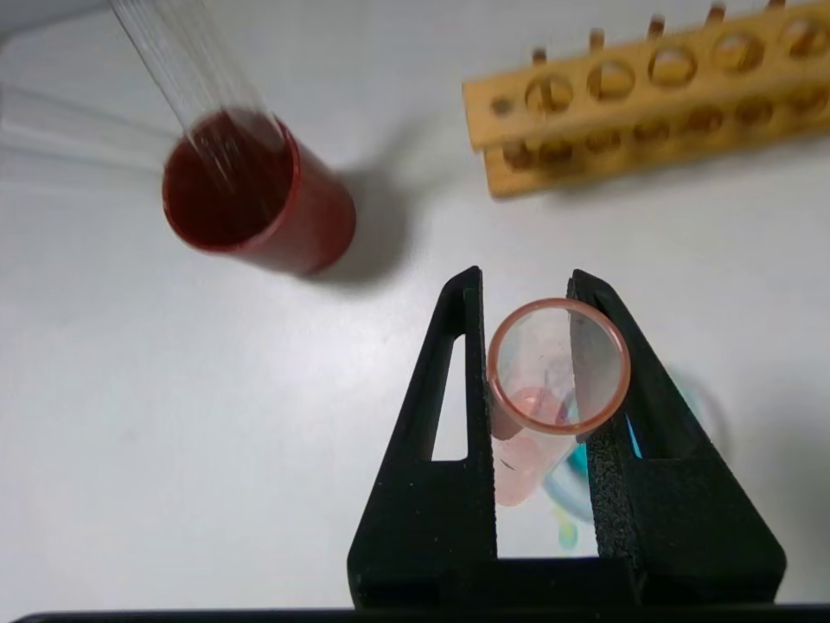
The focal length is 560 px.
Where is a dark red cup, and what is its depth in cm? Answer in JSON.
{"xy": [276, 223], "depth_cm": 28.8}
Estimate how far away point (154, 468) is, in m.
0.38
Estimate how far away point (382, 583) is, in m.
0.07
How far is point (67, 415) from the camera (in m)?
0.40
